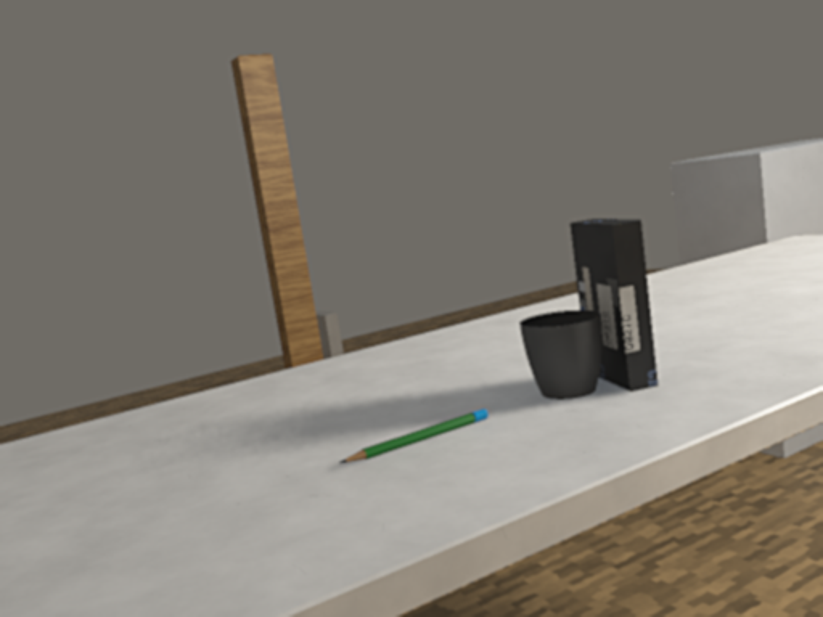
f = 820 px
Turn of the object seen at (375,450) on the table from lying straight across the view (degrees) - 31 deg
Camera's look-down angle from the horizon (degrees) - 9 deg
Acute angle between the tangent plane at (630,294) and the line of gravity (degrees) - 0 deg
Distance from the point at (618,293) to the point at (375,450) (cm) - 25.1 centimeters
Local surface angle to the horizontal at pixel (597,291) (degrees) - 90 deg
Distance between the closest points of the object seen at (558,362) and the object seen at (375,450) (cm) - 6.4 centimeters
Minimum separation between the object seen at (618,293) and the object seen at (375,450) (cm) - 12.9 centimeters
